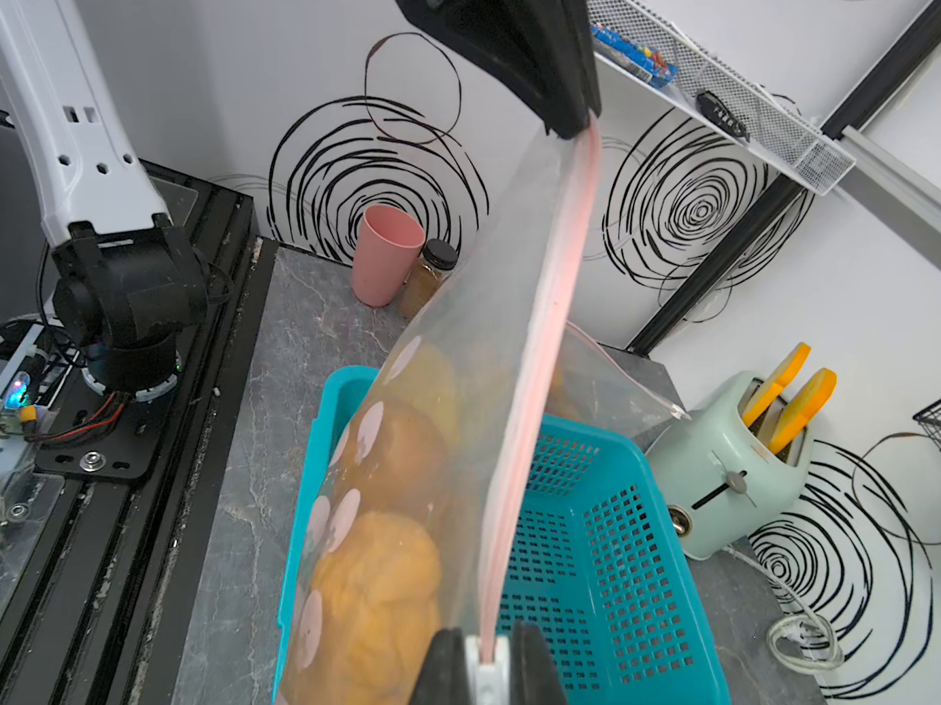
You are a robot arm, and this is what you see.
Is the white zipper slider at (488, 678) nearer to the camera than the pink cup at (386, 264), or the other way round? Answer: Looks like the white zipper slider.
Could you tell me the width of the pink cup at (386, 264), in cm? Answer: I'd put it at 7.2 centimeters.
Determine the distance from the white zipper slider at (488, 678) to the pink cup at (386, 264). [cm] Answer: Just about 52.7 centimeters.
